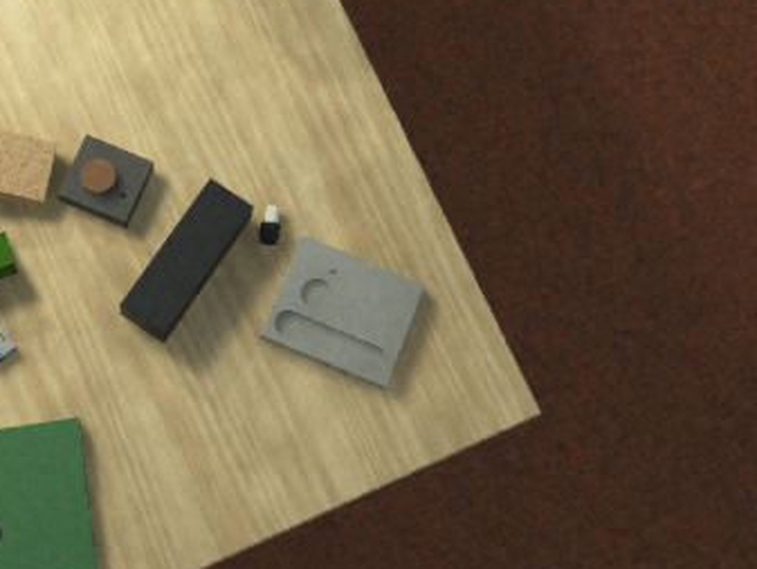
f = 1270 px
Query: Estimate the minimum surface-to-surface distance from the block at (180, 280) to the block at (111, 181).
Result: 0.040 metres.
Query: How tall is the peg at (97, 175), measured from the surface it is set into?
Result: 0.008 metres.
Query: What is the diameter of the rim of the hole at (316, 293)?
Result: 0.027 metres.
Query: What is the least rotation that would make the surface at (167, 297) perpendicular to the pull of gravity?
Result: 0 degrees.
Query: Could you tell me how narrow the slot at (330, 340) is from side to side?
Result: 0.023 metres.
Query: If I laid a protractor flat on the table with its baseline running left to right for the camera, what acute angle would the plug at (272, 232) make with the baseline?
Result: 83 degrees.
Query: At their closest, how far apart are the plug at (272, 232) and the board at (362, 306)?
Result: 0.017 metres.
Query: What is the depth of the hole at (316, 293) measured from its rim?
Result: 0.005 metres.
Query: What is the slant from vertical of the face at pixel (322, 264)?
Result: 89 degrees.
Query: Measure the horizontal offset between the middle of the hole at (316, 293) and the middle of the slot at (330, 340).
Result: 0.042 metres.
